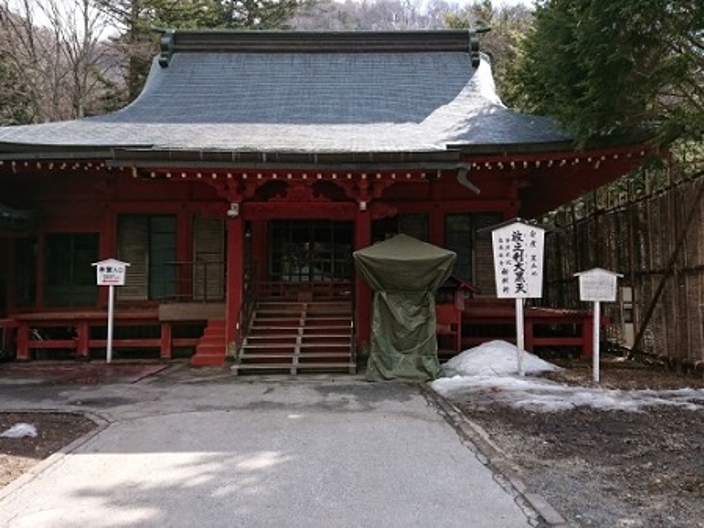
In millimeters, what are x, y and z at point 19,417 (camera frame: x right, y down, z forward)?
(-3720, 1720, 6704)

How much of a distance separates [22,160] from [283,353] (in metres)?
5.73

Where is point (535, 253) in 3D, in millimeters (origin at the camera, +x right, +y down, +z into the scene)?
(2806, -168, 9153)

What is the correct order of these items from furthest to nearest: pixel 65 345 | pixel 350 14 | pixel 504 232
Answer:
1. pixel 350 14
2. pixel 65 345
3. pixel 504 232

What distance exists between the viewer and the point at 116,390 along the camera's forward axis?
27.2 ft

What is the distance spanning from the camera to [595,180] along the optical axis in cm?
1177

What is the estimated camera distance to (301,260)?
13.0 meters

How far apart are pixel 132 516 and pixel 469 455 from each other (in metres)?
2.77

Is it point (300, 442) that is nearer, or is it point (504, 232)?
point (300, 442)

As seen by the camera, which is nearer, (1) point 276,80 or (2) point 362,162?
(2) point 362,162

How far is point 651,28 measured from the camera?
8190 millimetres

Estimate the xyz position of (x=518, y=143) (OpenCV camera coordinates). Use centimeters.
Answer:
(282, -205, 1014)

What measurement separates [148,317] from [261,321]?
243cm

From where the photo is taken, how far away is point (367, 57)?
647 inches

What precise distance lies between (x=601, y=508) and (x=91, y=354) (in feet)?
33.7

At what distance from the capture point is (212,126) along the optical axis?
484 inches

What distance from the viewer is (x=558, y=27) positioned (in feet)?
30.2

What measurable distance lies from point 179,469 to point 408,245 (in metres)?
5.87

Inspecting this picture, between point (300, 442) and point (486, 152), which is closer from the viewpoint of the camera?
point (300, 442)

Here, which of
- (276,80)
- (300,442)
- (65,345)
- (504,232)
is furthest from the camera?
(276,80)

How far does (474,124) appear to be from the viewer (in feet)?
39.5

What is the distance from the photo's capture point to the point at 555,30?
30.5 ft

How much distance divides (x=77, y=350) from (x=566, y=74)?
32.8ft
